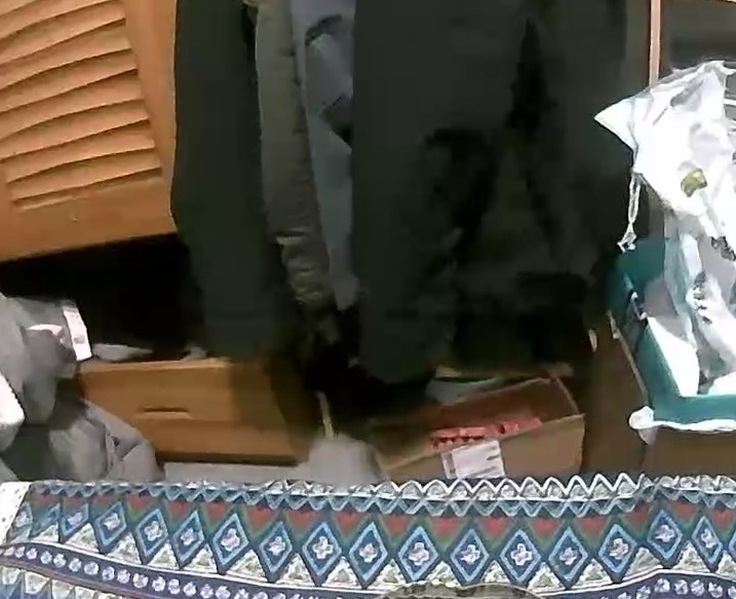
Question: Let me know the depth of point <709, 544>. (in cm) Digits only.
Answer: 36.4

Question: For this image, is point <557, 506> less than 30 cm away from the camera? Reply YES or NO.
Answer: NO

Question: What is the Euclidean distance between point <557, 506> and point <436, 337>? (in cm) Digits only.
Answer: 25.1

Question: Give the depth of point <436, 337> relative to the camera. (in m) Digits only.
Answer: 0.639

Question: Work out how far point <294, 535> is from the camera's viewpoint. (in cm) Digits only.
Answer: 43.7

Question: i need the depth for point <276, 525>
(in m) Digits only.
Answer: 0.446

